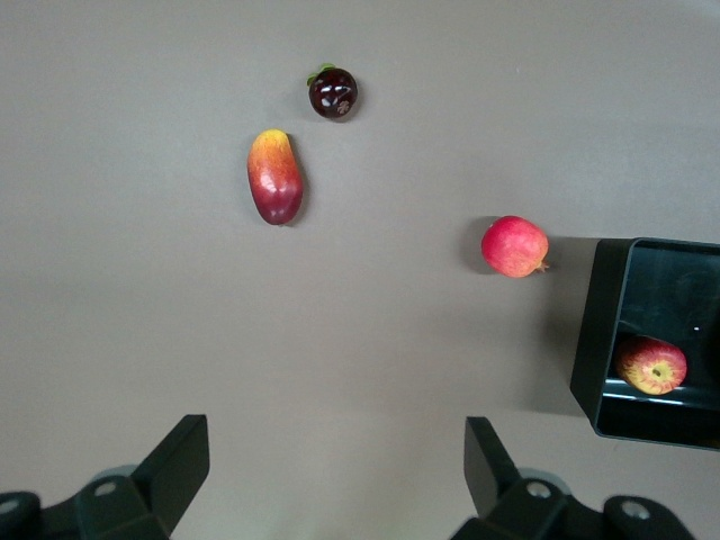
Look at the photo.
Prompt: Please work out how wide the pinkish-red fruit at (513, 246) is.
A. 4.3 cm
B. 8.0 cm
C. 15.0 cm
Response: B. 8.0 cm

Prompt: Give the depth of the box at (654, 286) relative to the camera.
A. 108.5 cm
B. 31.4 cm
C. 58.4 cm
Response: C. 58.4 cm

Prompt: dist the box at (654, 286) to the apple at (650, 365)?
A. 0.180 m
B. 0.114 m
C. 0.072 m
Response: B. 0.114 m

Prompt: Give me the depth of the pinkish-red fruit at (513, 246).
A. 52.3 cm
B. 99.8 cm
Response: A. 52.3 cm

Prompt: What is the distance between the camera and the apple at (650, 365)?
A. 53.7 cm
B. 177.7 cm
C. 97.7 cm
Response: A. 53.7 cm

